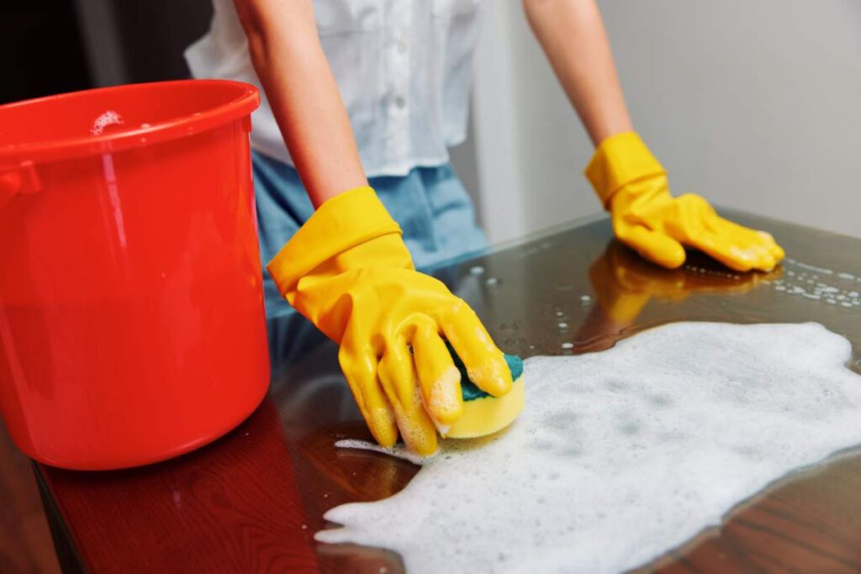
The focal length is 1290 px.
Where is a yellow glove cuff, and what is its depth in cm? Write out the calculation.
Position in the image: (331, 235)
Endpoints: (272, 275), (382, 202)
Size in the image = √((382 − 272)² + (275 − 202)²) = 132 px
Physical size ≈ 12.6 cm
Depth = focal length × physical size / size in the image = 1290 × 12.6 / 132 = 123.1 cm
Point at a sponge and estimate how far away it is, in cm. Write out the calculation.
Position in the image: (487, 403)
Endpoints: (455, 437), (523, 361)
Size in the image = √((523 − 455)² + (437 − 361)²) = 102 px
Physical size ≈ 8.7 cm
Depth = focal length × physical size / size in the image = 1290 × 8.7 / 102 = 110.0 cm
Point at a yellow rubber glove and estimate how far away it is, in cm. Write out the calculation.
Position in the image: (386, 320)
Endpoints: (314, 214), (456, 418)
Size in the image = √((456 − 314)² + (418 − 214)²) = 249 px
Physical size ≈ 22.3 cm
Depth = focal length × physical size / size in the image = 1290 × 22.3 / 249 = 115.5 cm
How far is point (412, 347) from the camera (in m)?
1.14
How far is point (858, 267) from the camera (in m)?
1.39
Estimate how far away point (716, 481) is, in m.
1.03
